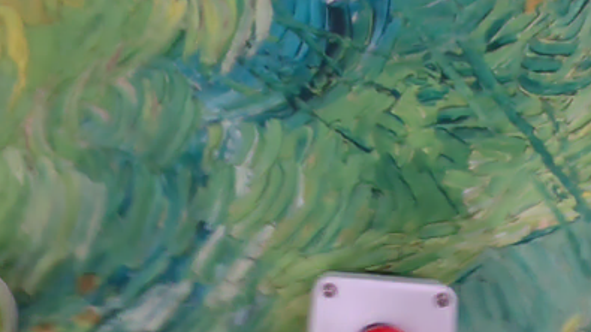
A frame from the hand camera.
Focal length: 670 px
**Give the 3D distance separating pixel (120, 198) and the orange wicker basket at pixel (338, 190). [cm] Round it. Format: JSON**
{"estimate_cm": null}

**How far off is pixel (449, 201) from pixel (225, 177)? [cm] Round it. Format: JSON**
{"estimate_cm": 14}

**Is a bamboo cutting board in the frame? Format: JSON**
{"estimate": false}

